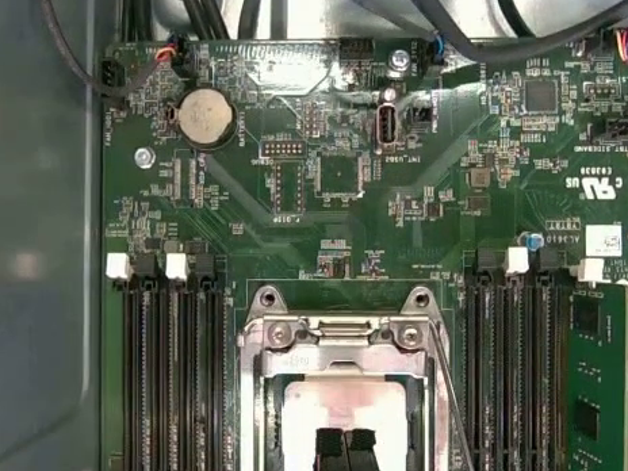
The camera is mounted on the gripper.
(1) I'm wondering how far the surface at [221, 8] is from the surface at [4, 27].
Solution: Approx. 93 mm.
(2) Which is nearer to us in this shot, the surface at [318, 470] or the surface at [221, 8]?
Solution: The surface at [318, 470].
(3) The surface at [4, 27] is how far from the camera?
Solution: Approx. 146 mm.
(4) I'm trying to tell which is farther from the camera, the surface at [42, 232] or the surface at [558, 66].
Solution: The surface at [558, 66].
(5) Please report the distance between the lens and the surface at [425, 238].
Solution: Approx. 196 mm.
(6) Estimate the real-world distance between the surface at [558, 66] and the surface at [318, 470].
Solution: Approx. 162 mm.
